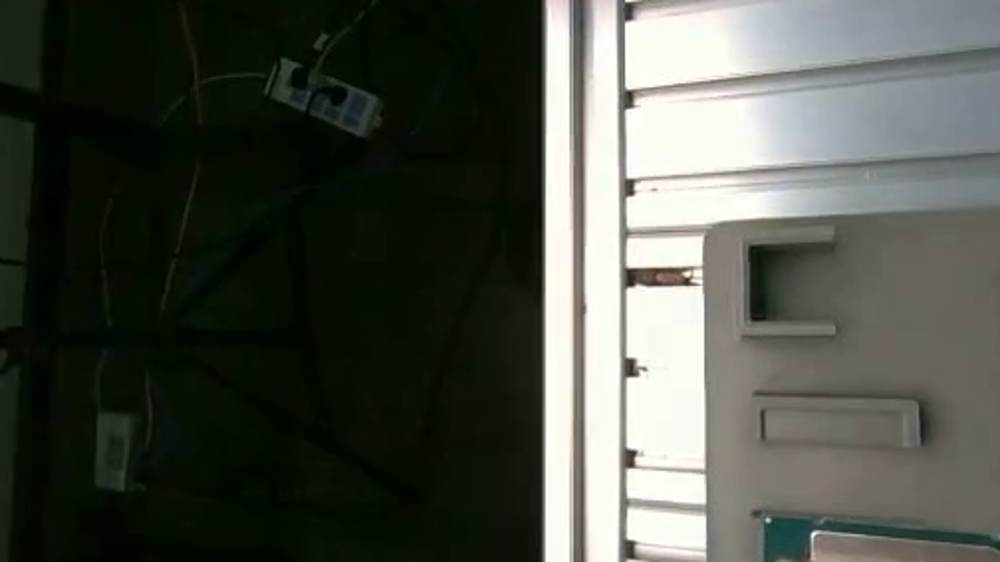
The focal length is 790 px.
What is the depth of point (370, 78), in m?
1.237
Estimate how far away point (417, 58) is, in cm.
120.7
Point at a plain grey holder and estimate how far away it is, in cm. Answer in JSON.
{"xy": [786, 421], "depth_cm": 29.4}
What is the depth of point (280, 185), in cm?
128.8
